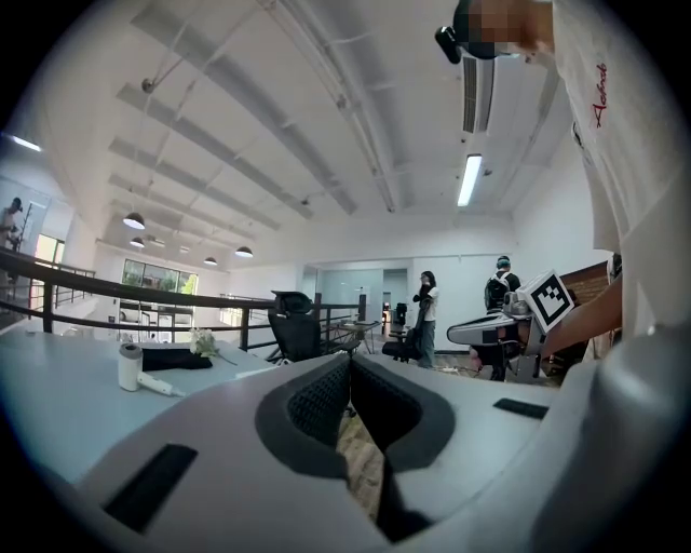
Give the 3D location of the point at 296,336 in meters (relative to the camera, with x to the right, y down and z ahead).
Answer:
(-0.370, 0.446, 1.074)

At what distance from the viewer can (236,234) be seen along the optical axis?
18.273ft

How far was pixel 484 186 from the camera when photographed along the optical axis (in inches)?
101.08

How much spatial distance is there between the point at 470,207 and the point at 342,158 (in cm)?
321.2

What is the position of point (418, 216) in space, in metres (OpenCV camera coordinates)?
(1.756, -1.437, 3.821)

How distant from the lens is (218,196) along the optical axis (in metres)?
3.62

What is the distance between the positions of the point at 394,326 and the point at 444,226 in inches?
141.34

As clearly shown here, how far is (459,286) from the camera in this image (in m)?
3.21

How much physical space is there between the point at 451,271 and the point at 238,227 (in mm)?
7024

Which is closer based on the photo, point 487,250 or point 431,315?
point 431,315

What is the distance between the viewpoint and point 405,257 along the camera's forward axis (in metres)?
3.80

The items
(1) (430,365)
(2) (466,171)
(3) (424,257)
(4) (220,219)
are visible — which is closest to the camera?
(2) (466,171)

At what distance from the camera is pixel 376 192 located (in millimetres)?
3662

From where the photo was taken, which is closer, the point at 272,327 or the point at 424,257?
the point at 272,327

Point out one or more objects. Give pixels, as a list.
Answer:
- hair dryer [130, 371]

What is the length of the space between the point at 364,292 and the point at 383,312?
102.7 centimetres

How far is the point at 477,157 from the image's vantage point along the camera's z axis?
1514 mm

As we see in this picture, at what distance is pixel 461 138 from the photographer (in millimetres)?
1800
